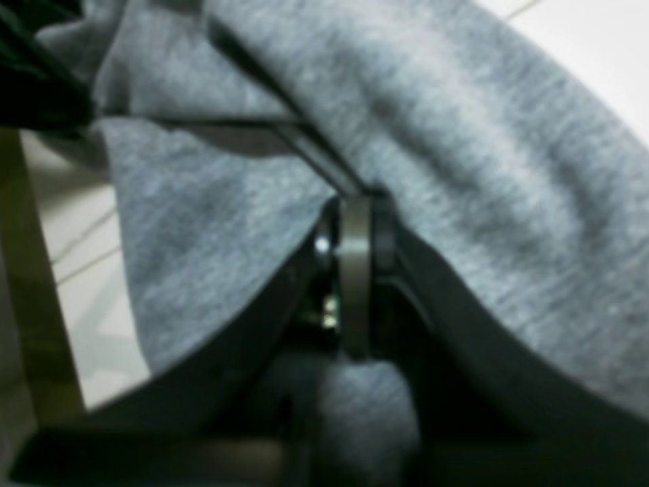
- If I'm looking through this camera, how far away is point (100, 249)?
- 155 mm
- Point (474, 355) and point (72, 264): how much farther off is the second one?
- 99 mm
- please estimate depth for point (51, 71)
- 153 mm
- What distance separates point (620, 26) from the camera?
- 96 mm
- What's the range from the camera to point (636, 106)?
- 94 mm
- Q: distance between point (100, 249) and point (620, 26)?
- 192 mm
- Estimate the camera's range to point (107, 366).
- 148 mm
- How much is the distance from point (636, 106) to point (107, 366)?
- 196 mm
